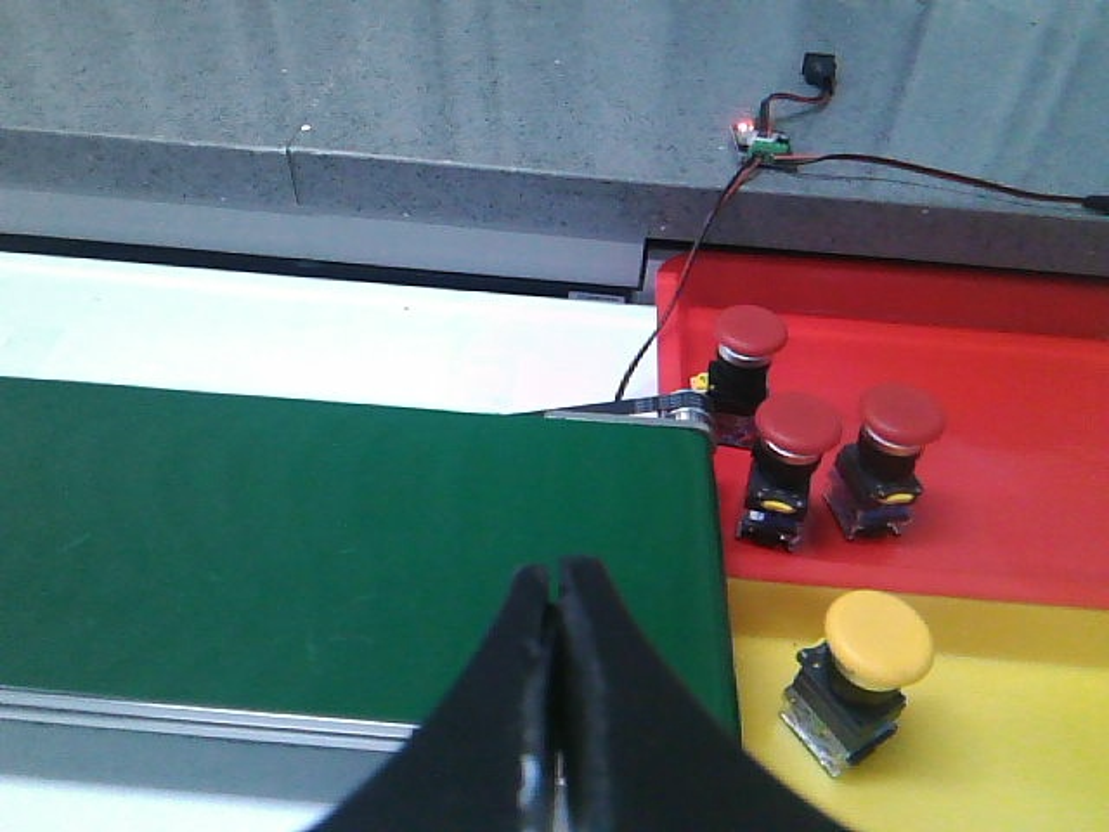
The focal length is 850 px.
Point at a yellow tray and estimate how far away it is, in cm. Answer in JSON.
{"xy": [998, 746], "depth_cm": 35.3}
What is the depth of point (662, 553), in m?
0.339
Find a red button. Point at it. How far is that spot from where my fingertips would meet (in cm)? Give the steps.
Where the fingertips would meet: at (570, 630), depth: about 11.7 cm
Red button: at (799, 423), depth: about 38.2 cm
Ahead = object depth - fingertip depth = 38.2 - 11.7 = 26.5 cm
Right of the fingertips: about 10.9 cm
Down from the fingertips: about -2.0 cm
Total distance = sqrt(ahead^2 + right^2 + down^2) = sqrt(26.5^2 + 10.9^2 + (-2.0)^2) = 28.7 cm
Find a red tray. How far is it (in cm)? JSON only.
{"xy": [1011, 347], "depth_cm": 54.9}
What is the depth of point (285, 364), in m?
0.514
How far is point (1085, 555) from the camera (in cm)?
42.7
